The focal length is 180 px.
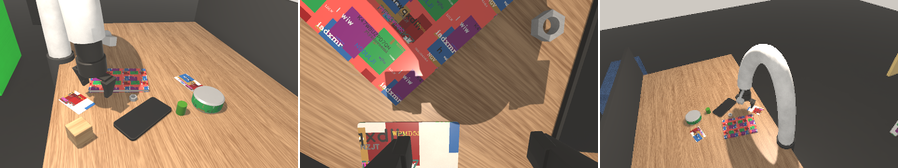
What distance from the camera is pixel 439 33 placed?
12.2 cm

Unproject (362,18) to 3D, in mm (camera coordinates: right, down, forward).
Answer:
(-58, -43, 117)

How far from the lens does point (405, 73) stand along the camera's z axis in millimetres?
128

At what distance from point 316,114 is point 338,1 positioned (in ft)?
0.297

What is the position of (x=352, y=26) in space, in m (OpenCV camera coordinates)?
(-0.065, -0.039, 0.117)

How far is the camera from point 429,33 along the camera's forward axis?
122 mm

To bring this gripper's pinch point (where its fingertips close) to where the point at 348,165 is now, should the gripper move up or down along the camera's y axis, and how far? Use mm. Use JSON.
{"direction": "down", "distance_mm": 34}

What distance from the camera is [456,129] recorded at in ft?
0.502

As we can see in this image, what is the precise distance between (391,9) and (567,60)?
141 mm

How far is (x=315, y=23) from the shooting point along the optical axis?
115mm

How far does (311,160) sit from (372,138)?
1149 millimetres

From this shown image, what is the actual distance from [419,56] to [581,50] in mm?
125

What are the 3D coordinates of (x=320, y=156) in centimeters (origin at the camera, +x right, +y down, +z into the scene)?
(-11.2, 6.3, 15.2)

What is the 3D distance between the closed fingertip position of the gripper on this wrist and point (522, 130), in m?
0.074

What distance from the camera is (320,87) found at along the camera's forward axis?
0.137 m

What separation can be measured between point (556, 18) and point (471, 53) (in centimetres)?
6.5

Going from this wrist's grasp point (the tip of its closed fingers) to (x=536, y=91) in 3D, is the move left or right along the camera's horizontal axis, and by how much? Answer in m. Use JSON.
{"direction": "right", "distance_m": 0.062}

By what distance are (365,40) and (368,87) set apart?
0.127 feet

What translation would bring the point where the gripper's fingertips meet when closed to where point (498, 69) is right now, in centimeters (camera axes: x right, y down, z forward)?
(2.7, -5.0, 3.5)

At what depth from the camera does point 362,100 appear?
5.57 inches

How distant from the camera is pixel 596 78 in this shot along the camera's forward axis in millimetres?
141

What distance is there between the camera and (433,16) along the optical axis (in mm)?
119
